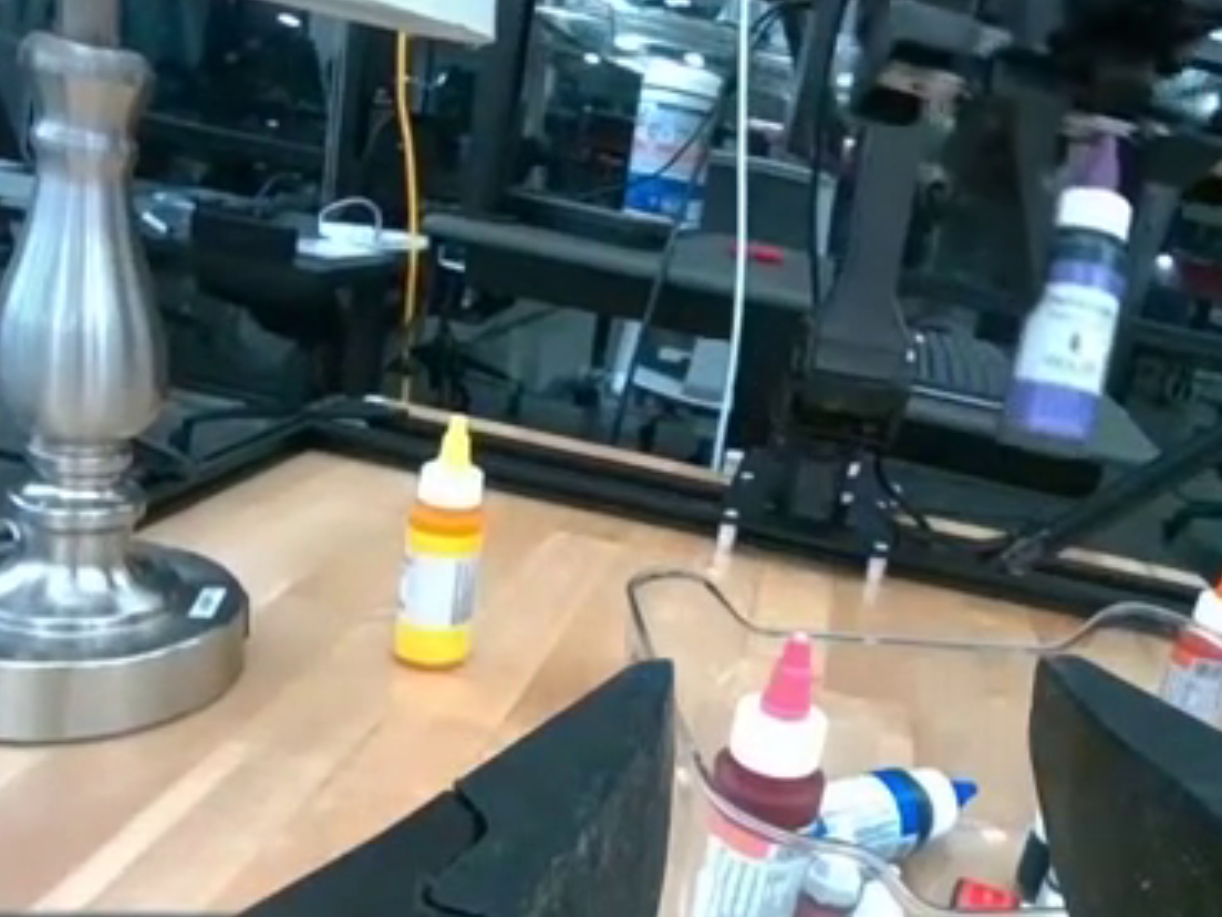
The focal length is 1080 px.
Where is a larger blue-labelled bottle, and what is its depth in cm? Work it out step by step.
Position in the image: (1064, 357)
Opposite edges: (1044, 444), (1097, 190)
Size in the image = √((1097 − 1044)² + (444 − 190)²) = 259 px
True size ≈ 9.8 cm
Depth = focal length × true size / size in the image = 1080 × 9.8 / 259 = 40.9 cm
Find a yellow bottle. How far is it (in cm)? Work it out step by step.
Position in the image: (443, 549)
Opposite edges: (428, 664), (459, 417)
Size in the image = √((459 − 428)² + (664 − 417)²) = 249 px
True size ≈ 11.7 cm
Depth = focal length × true size / size in the image = 1080 × 11.7 / 249 = 50.7 cm
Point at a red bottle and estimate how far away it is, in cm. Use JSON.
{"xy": [768, 765], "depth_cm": 30.6}
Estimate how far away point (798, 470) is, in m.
0.752
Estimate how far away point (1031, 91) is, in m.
0.399
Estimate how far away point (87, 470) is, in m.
0.409
